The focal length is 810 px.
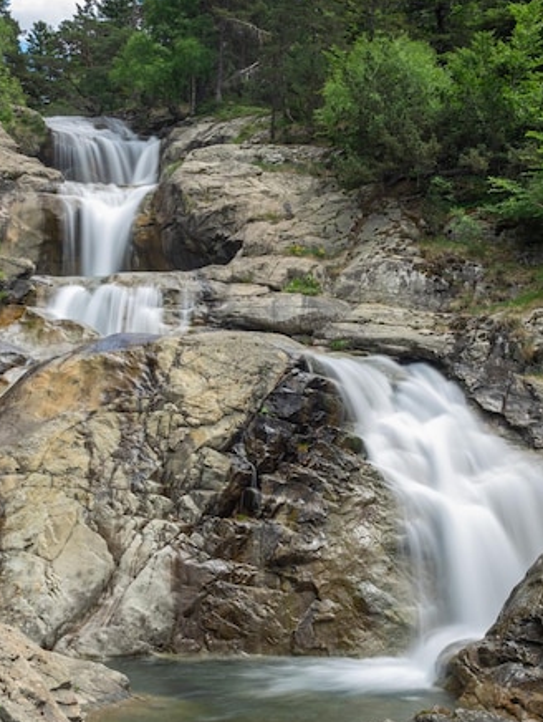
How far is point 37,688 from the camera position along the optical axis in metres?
9.60

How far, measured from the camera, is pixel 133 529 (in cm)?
1577

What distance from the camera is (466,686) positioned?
11.5m

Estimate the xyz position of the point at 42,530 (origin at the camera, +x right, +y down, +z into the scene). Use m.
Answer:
(-4.32, 3.21, 15.37)

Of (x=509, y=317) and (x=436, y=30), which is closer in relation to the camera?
(x=509, y=317)

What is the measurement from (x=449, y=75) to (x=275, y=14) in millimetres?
10689

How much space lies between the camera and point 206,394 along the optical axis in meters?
17.8

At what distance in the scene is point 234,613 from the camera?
1498 cm

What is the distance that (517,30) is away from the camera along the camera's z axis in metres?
27.1

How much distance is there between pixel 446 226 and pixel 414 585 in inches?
551

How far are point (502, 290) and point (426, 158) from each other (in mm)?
5119

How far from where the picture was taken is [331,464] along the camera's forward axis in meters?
17.0

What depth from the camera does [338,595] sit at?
1519 cm

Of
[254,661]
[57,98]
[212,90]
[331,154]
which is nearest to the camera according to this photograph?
[254,661]

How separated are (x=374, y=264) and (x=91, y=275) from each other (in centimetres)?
948

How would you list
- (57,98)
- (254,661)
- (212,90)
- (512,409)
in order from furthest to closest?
1. (57,98)
2. (212,90)
3. (512,409)
4. (254,661)

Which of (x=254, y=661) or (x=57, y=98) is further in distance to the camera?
(x=57, y=98)

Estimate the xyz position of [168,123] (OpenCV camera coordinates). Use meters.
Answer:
(-5.43, -12.50, 43.76)

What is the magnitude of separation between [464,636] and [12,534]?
28.0ft

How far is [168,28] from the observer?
4313cm

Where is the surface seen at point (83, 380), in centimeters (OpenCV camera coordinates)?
(-407, 42, 1779)

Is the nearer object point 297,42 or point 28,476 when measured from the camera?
point 28,476

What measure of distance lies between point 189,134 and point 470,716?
33.2 m
